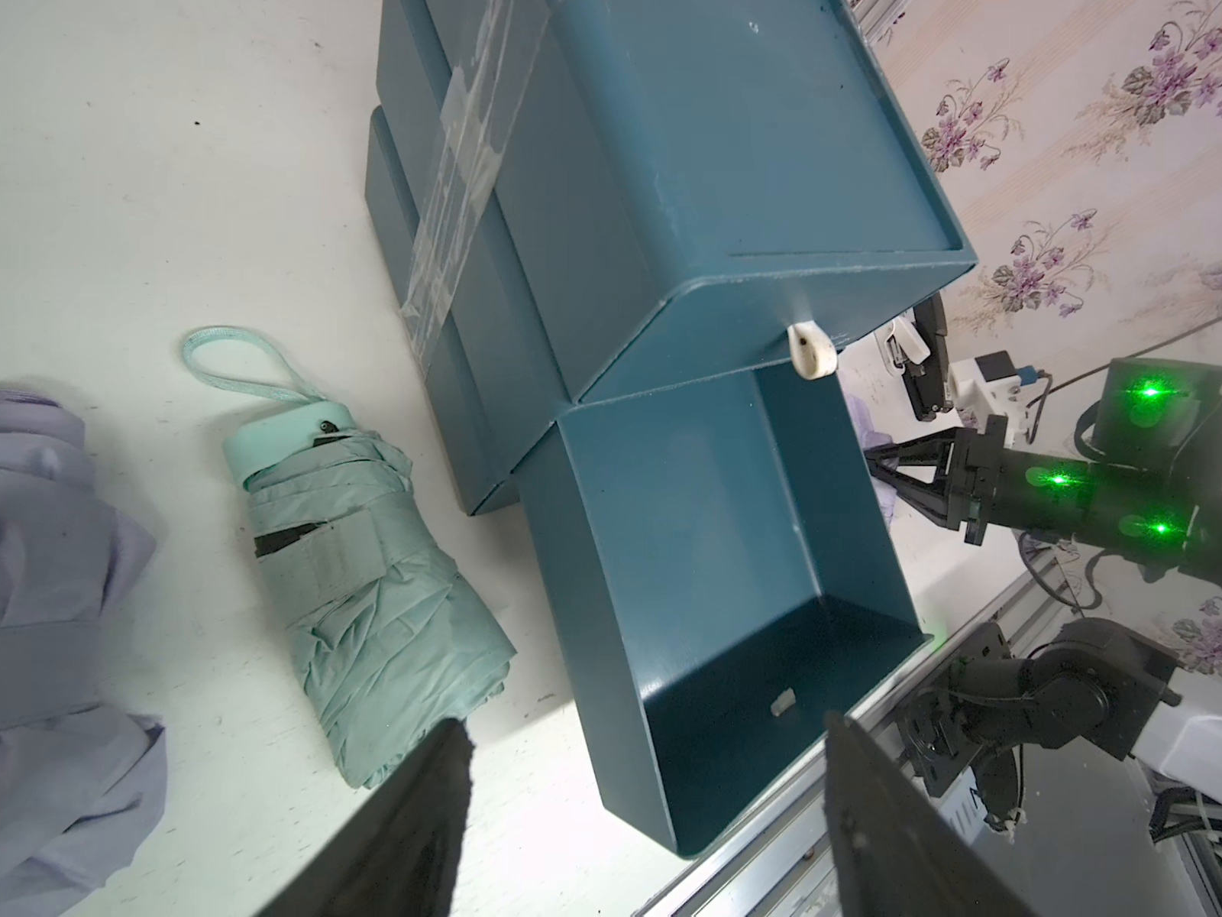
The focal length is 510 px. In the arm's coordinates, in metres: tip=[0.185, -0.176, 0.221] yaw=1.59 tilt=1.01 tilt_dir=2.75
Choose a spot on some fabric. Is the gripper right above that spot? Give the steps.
Fabric: pixel (48, 769)
Where the gripper would land: (431, 716)
Offset right in the picture ≈ -0.122 m
Offset up in the picture ≈ -0.012 m
Picture right, in the arm's axes = (cos(yaw), sin(yaw)) = (cos(1.59), sin(1.59)) = (-0.019, 1.000)
Picture up, in the arm's axes = (-sin(yaw), cos(yaw)) = (-1.000, -0.019)
Move = offset right · picture right + offset up · picture up = -0.122 · (-0.019, 1.000) + (-0.012) · (-1.000, -0.019) = (0.014, -0.122) m
Target = tip + move = (0.185, -0.176) + (0.014, -0.122) = (0.199, -0.298) m
Distance to move = √(0.014² + (-0.122)²) = 0.123 m
Lined up (within 0.02 m)? 0.123 ≥ 0.02, so no
